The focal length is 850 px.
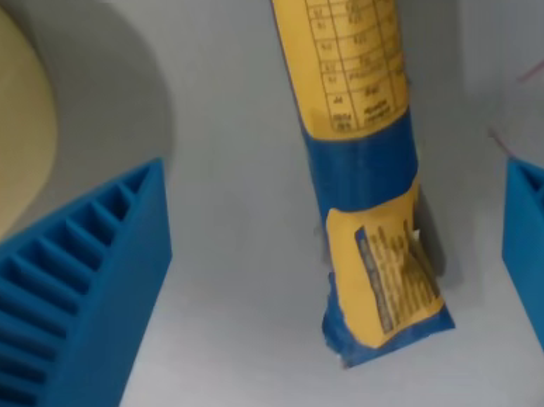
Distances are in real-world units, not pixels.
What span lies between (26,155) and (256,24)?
77mm

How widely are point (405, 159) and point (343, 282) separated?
1.71 inches

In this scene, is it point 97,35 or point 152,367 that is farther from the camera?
point 152,367

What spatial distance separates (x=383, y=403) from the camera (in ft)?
1.012

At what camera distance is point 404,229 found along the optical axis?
24.5cm

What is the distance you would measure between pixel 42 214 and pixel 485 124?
14.7 centimetres

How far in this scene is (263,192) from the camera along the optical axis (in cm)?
27.8

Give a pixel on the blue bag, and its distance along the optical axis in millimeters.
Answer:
[349,97], 226 millimeters

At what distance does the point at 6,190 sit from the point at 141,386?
10.5 cm

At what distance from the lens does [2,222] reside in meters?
0.250

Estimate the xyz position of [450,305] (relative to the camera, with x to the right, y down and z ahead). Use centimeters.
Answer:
(6.1, 3.5, 28.9)

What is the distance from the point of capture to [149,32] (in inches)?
10.23

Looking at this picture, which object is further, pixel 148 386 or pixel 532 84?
pixel 148 386

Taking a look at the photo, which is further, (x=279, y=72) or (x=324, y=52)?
(x=279, y=72)

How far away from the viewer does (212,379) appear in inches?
12.24

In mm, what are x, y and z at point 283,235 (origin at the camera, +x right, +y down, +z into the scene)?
(4, 11, 284)

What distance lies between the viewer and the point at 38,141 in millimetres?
260

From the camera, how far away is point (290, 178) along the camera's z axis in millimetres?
275
